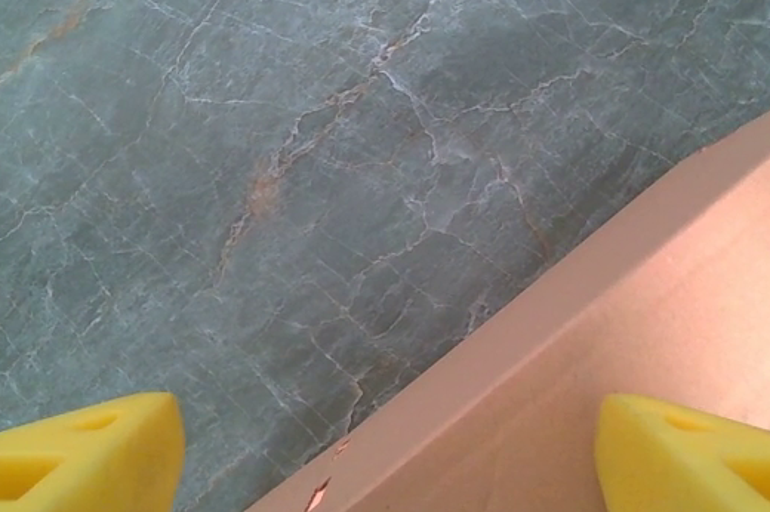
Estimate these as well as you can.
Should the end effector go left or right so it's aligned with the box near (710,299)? right
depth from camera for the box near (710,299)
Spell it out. ten centimetres
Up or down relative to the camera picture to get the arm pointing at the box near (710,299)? up
